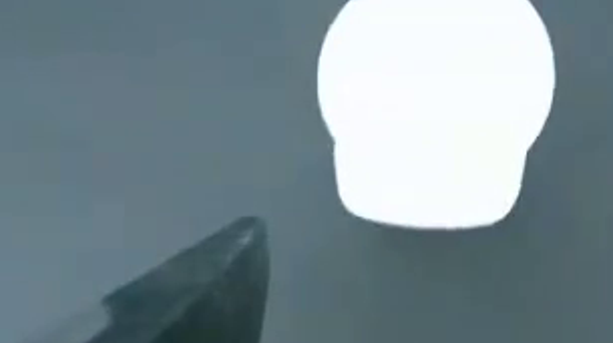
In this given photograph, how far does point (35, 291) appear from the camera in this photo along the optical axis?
0.20 metres

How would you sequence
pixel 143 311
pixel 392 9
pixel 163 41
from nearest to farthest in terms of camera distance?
pixel 143 311 < pixel 392 9 < pixel 163 41

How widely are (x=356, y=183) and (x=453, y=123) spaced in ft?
0.07

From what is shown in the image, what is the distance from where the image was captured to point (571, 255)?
18.0 centimetres

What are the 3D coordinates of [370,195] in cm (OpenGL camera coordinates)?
(1.2, -0.4, -11.5)

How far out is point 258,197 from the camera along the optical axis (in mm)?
196

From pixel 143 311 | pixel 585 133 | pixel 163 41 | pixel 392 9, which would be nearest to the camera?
pixel 143 311

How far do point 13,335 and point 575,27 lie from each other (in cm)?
19.0

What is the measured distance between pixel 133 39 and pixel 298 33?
2.02 inches

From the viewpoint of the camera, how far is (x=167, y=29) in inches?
8.07

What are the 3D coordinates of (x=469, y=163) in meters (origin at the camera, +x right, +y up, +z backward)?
(0.028, 0.001, -0.108)

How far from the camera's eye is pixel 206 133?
0.656 feet

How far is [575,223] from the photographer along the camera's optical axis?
18.0 centimetres

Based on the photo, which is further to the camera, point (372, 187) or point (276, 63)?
point (276, 63)

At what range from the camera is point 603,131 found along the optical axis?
0.18 m

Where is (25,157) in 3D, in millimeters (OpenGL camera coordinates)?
(-84, 5, -208)

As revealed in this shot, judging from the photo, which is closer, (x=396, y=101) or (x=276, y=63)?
(x=396, y=101)

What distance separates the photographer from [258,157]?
19.7cm

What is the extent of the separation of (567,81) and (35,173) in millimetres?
162

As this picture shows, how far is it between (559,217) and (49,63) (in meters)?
0.16

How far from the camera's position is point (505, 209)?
113 millimetres

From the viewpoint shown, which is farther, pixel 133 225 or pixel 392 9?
pixel 133 225

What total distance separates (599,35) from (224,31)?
0.374 ft
